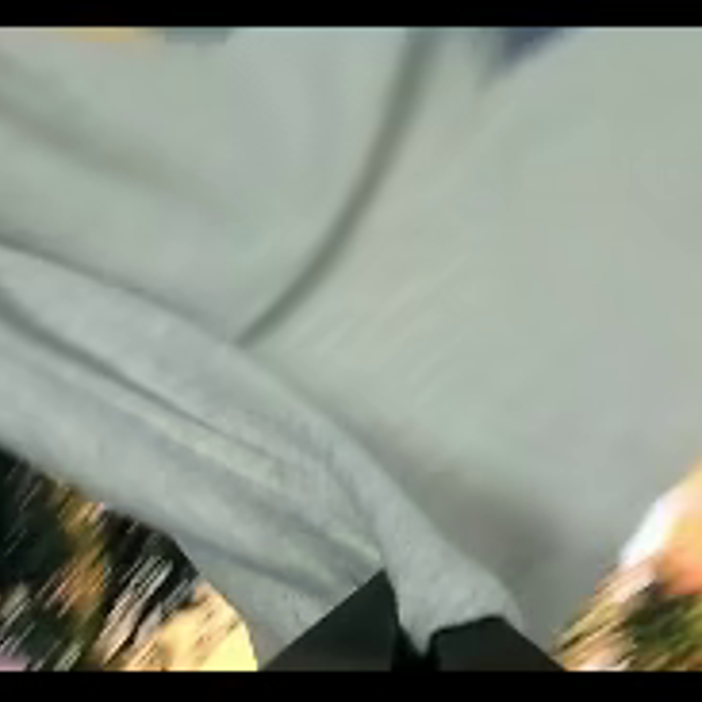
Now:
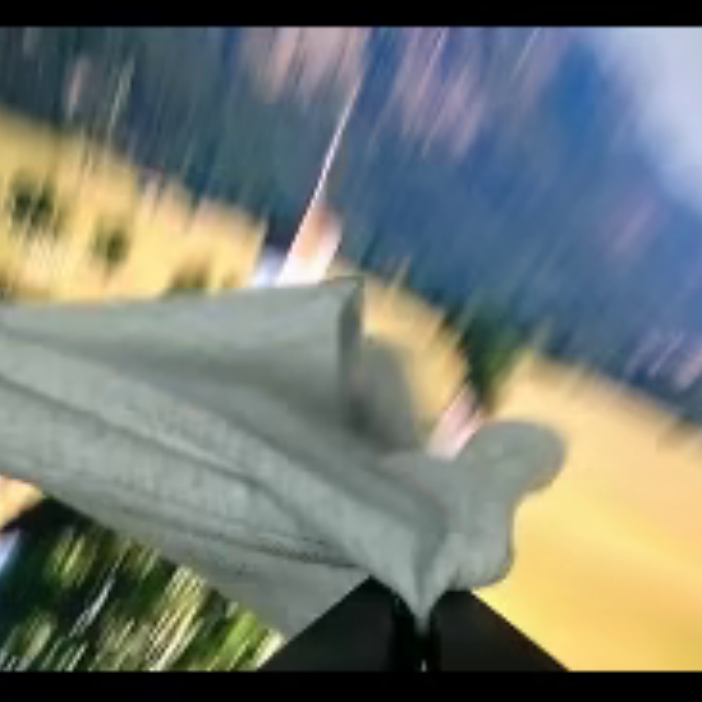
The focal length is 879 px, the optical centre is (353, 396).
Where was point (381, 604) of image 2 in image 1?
on the gripper
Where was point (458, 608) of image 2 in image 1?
on the gripper
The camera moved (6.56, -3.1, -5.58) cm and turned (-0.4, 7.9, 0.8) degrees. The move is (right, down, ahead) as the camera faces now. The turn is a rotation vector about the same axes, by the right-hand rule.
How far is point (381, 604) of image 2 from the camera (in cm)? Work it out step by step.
Match in image 1: it moves with the camera, so can't triangulate
Estimated depth ≈ 14.0 cm
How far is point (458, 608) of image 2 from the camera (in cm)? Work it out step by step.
Match in image 1: it moves with the camera, so can't triangulate
Estimated depth ≈ 13.9 cm
